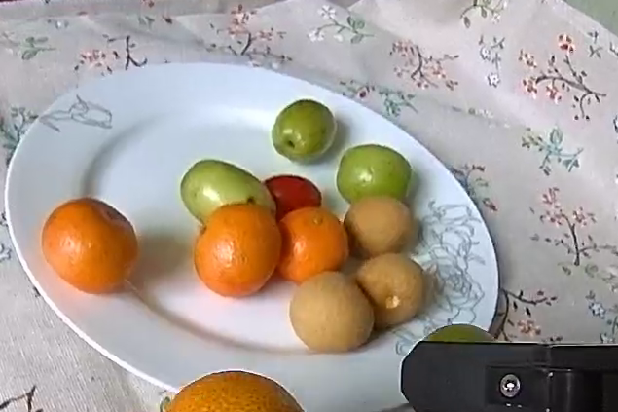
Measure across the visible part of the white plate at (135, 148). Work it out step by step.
Physical span ≈ 20.4 cm
Edges: (4, 190), (499, 282)
Apparent span = sqrt((499 - 4)^2 + (282 - 190)^2) = 503 px
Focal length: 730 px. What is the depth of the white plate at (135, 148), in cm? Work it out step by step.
Depth = focal length * physical span / apparent span = 730 * 20.4 / 503 = 29.6 cm
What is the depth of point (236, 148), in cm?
33.5
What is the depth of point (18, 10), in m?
0.373
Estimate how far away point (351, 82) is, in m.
0.392
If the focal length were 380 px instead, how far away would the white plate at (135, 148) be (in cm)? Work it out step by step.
Depth = focal length * physical span / apparent span = 380 * 20.4 / 503 = 15.4 cm
